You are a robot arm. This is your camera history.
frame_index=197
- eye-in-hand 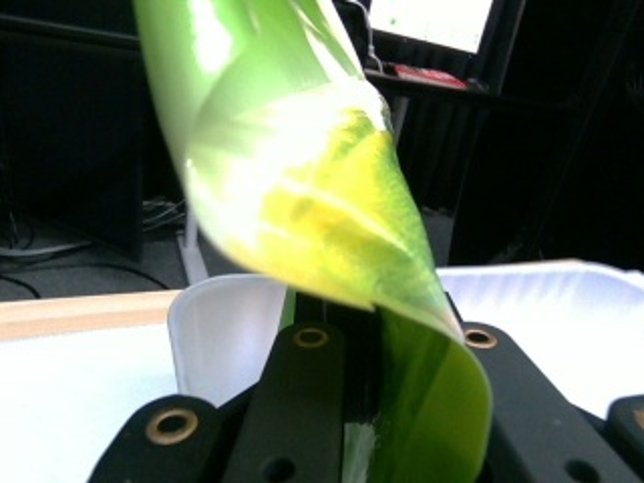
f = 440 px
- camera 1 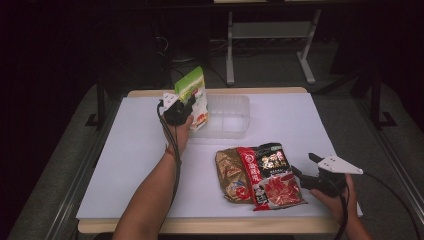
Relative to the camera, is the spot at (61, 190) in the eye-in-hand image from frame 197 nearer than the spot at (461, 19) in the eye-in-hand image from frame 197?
yes
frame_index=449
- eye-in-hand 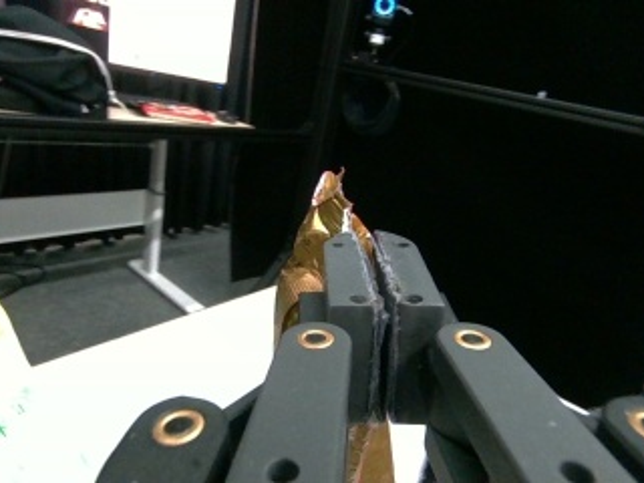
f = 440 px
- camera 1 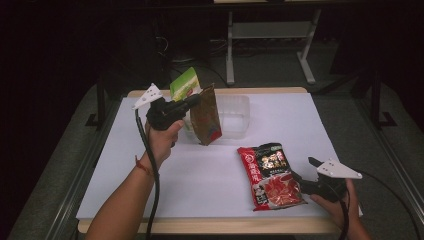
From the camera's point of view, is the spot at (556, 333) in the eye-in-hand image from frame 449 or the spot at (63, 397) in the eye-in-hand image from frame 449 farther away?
the spot at (556, 333) in the eye-in-hand image from frame 449
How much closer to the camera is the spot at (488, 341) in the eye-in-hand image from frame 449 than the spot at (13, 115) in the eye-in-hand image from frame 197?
1.26 metres
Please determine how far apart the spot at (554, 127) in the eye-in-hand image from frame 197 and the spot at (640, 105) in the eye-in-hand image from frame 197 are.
roughly 0.24 metres
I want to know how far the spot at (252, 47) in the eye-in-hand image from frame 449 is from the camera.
roughly 1.43 metres
